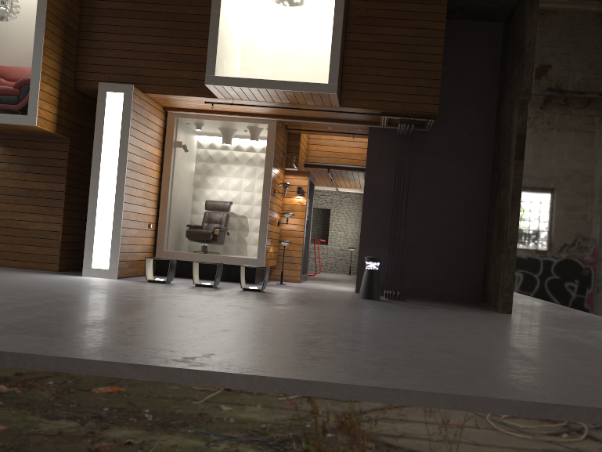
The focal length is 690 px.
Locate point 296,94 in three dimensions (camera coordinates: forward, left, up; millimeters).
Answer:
(10649, 68, 2006)

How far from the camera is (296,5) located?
37.5 feet

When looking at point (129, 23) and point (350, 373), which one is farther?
point (129, 23)

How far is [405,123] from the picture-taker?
37.4 ft

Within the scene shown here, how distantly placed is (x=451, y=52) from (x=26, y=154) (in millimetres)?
7589

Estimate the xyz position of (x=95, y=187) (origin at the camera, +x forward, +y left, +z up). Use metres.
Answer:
(11.14, 3.26, 0.60)

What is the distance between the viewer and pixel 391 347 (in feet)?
18.4

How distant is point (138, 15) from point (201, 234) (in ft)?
13.4

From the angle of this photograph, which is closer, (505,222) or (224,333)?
(224,333)

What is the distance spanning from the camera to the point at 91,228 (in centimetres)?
1113

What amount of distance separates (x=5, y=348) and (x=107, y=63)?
8357mm

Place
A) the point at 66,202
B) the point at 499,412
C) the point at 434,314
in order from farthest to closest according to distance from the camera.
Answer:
1. the point at 66,202
2. the point at 434,314
3. the point at 499,412

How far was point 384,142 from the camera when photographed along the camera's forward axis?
1259 cm

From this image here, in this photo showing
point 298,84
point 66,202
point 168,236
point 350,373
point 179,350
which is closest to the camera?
point 350,373

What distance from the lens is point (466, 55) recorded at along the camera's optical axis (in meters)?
12.5

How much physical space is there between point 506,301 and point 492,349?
4.59m

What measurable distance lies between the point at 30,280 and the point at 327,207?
1352cm

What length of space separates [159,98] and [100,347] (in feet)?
26.4

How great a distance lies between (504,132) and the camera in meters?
11.4

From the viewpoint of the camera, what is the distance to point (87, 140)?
489 inches

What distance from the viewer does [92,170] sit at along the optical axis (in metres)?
11.2

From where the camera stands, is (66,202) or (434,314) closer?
(434,314)

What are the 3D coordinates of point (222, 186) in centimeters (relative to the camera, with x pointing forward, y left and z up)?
(1442, 161, 82)
